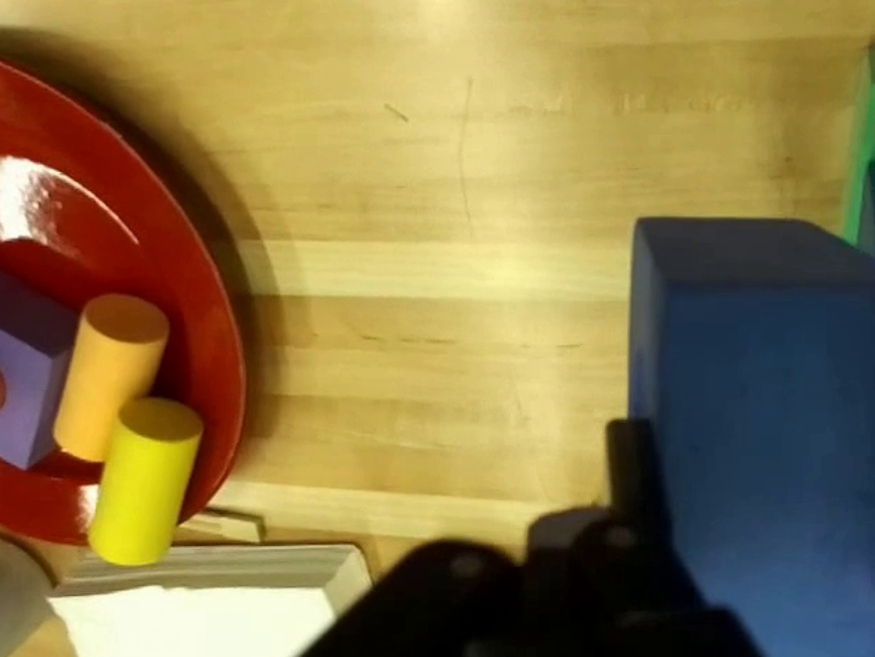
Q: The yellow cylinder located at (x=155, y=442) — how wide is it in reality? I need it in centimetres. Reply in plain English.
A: For the yellow cylinder located at (x=155, y=442), the width is 3.7 centimetres.
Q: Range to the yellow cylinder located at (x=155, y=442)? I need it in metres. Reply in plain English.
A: The yellow cylinder located at (x=155, y=442) lies at roughly 0.457 metres from the camera.
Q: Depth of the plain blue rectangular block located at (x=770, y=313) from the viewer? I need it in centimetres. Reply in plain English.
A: The plain blue rectangular block located at (x=770, y=313) is at a depth of 14.2 centimetres.
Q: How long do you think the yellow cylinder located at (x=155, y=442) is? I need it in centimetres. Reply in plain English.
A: The estimate for the length of the yellow cylinder located at (x=155, y=442) is 8.2 centimetres.
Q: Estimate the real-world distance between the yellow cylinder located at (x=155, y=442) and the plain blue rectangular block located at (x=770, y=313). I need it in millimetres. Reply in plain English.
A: The yellow cylinder located at (x=155, y=442) and the plain blue rectangular block located at (x=770, y=313) are 386 millimetres apart.
